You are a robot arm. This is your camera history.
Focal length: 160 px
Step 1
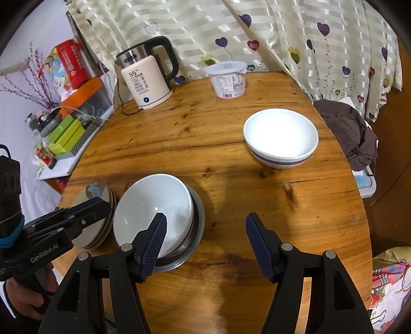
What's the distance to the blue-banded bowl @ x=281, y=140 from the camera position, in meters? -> 0.229
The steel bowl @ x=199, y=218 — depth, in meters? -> 0.178
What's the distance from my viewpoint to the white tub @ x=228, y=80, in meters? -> 0.345
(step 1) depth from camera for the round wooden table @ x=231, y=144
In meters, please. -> 0.290
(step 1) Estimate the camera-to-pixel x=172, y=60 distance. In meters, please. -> 0.420
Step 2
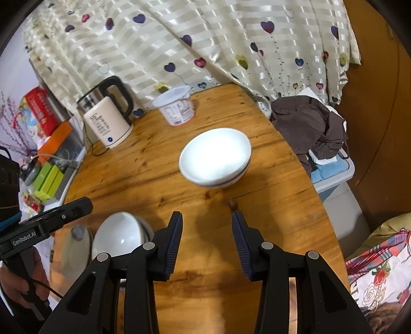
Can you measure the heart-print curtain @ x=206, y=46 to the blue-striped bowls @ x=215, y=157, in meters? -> 0.431
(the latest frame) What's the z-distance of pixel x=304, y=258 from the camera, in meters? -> 0.065
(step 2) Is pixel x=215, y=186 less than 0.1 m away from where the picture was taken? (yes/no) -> no
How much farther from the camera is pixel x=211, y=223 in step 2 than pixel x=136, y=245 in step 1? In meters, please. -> 0.154
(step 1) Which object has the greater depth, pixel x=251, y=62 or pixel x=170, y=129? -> pixel x=251, y=62
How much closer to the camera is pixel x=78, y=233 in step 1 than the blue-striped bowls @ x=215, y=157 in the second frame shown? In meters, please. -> 0.162
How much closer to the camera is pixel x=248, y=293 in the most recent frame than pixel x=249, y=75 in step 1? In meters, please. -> 0.335
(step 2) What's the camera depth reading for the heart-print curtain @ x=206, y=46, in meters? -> 0.410
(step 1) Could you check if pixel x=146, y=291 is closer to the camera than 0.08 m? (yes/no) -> no
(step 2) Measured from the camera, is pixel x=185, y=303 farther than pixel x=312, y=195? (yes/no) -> no
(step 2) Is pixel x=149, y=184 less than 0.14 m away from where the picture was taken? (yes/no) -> no
